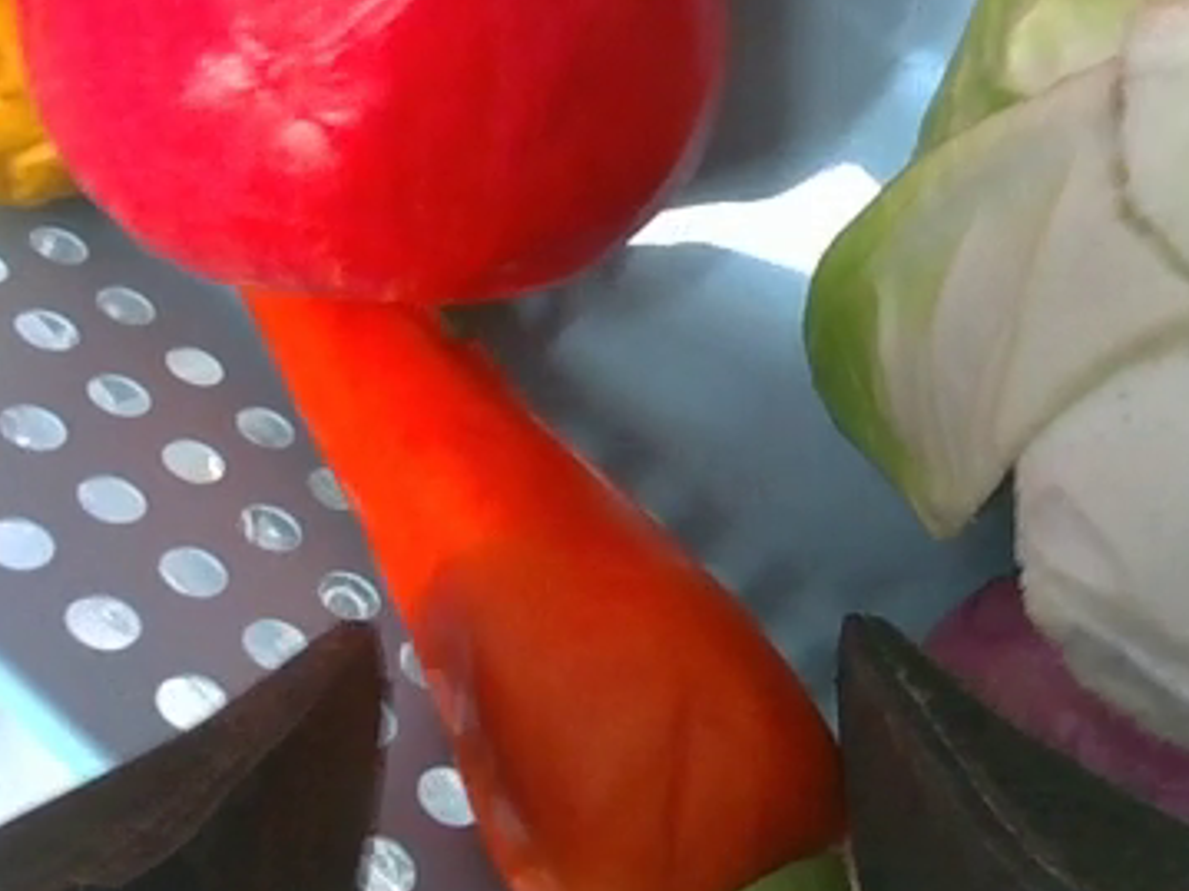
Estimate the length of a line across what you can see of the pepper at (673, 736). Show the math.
Actual size ≈ 3.6 cm
Edges: (478, 822), (799, 681)
Size in pixels = √((799 - 478)² + (822 - 681)²) = 351 px
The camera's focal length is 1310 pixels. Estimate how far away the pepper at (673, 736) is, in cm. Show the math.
Distance = focal length · actual size / size in pixels = 1310 · 3.6 / 351 = 13.4 cm
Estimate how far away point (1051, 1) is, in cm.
9.4
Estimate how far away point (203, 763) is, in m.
0.100
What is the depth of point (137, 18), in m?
0.121
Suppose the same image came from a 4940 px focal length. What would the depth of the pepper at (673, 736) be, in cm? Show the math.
Distance = focal length · actual size / size in pixels = 4940 · 3.6 / 351 = 50.7 cm
